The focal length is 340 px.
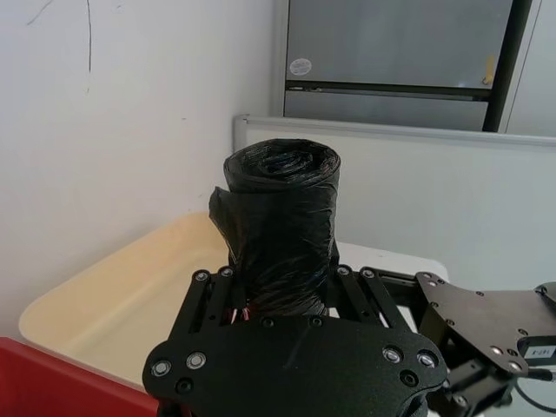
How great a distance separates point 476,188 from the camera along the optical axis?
71.7cm

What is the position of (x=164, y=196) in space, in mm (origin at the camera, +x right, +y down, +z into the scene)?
(-202, -28, 609)

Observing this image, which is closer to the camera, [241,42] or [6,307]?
[6,307]

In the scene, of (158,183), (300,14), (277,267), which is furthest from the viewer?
(300,14)

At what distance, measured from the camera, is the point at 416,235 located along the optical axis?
0.780 m

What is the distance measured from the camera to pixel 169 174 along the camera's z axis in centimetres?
61.1

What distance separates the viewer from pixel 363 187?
0.775 m

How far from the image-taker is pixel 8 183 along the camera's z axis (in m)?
0.358

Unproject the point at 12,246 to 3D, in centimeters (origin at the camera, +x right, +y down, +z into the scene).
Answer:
(-29.1, 3.7, 37.1)

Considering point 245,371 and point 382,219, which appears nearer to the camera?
point 245,371

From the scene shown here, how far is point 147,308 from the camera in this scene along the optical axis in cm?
46.1

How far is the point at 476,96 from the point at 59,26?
930 mm

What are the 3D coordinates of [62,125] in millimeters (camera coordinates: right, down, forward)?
(-258, -104, 406)

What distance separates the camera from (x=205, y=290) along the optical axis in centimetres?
14.4

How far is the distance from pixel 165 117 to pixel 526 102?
862 millimetres

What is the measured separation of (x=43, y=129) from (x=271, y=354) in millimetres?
411

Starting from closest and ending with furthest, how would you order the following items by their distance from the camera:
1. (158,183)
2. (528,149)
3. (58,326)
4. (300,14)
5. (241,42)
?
(58,326) < (158,183) < (528,149) < (241,42) < (300,14)

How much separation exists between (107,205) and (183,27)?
1.080ft

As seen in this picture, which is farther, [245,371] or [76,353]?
[76,353]

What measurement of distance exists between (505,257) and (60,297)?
2.699 feet

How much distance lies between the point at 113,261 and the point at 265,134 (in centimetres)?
46.9

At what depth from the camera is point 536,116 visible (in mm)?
851

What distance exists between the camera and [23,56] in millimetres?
354
